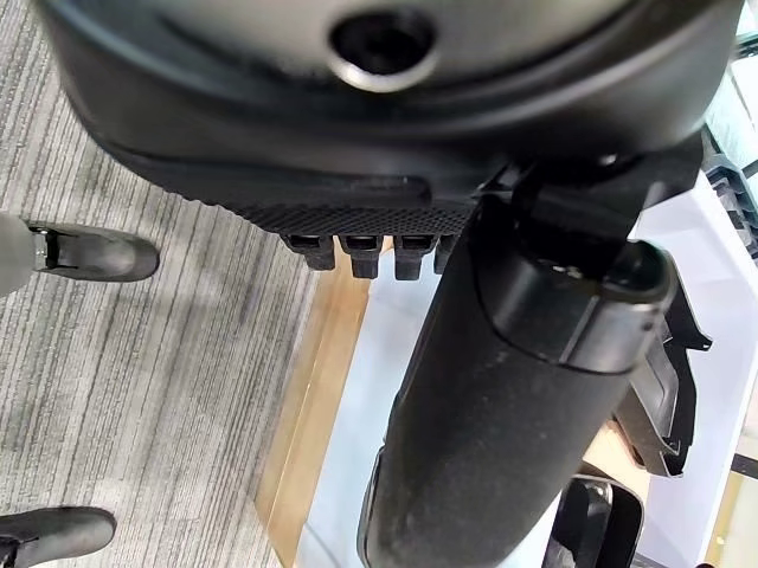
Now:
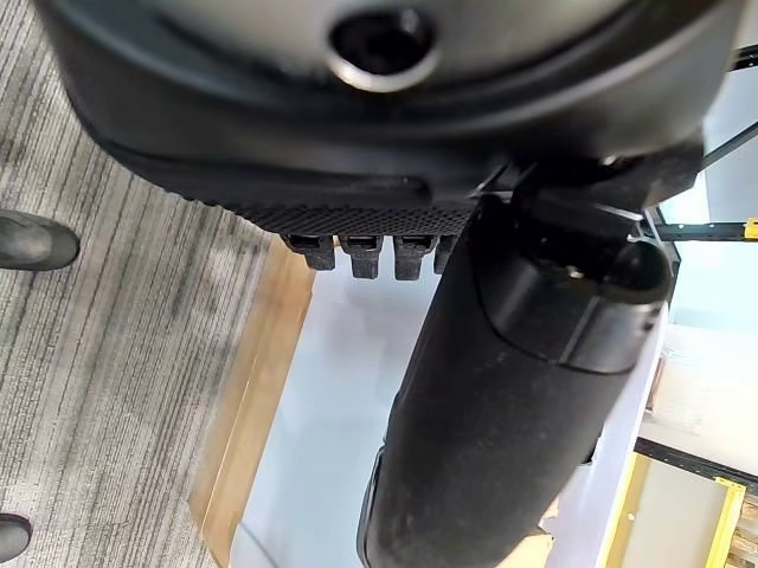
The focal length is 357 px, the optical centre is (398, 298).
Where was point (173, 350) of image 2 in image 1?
[241, 355]
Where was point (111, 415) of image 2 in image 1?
[187, 416]
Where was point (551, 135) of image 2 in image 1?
on the gripper
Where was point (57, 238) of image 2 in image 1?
[140, 252]
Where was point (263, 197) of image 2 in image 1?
on the gripper
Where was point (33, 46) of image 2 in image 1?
hidden
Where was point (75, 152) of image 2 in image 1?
hidden
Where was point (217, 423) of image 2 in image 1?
[280, 425]
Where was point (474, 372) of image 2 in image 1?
on the gripper
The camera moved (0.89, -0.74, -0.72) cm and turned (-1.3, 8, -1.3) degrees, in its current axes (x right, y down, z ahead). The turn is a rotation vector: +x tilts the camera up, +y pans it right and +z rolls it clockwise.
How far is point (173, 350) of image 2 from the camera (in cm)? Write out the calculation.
In image 1: (241, 355)
Lens distortion: small
With the camera's turn undone = (241, 355) rotated by (1.3, -8, 1.3) degrees = (177, 346)
Parallax in x = 177 - 173 = 4 px, too small to triangulate
Depth ≈ 51.2 cm
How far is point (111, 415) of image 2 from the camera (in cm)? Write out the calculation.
In image 1: (187, 416)
Lens distortion: small
With the camera's turn undone = (187, 416) rotated by (1.3, -8, 1.3) degrees = (112, 413)
Parallax in y = 413 - 415 = -2 px, too small to triangulate
Depth ≈ 48.2 cm
